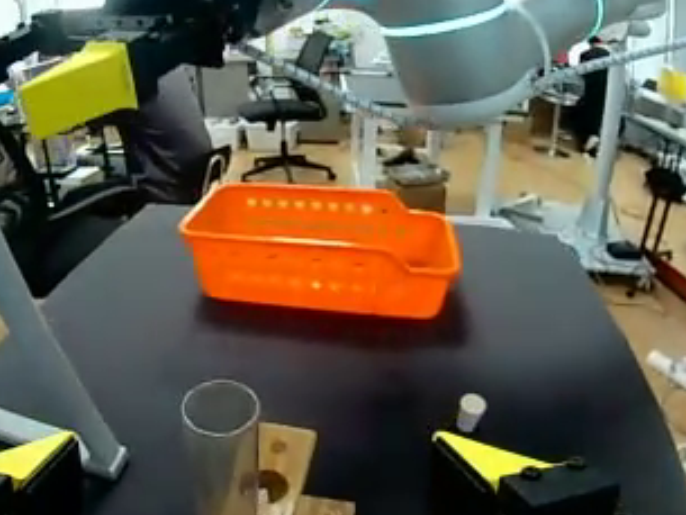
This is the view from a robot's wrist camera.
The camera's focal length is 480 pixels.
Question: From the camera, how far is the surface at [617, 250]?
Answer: around 213.4 centimeters

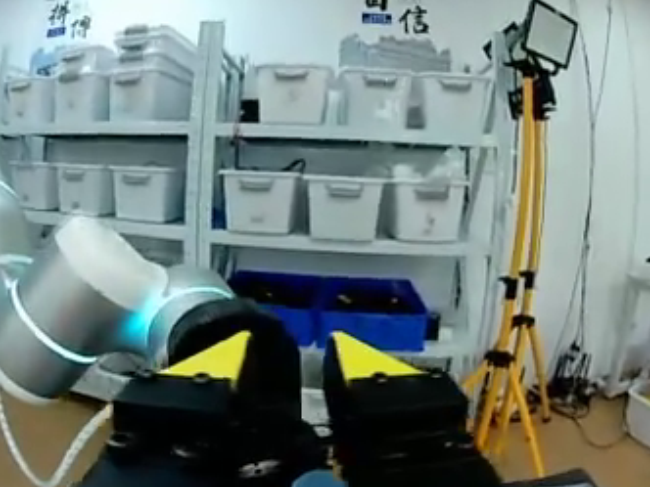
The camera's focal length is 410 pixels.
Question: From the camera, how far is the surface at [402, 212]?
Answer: around 148.6 centimeters

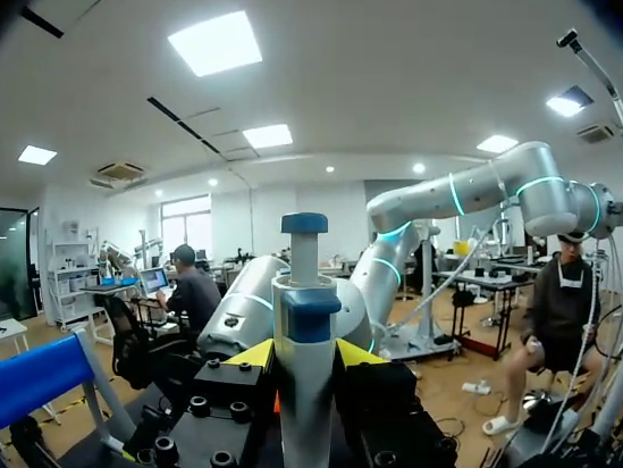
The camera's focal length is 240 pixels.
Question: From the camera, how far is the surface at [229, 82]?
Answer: around 181.6 centimeters

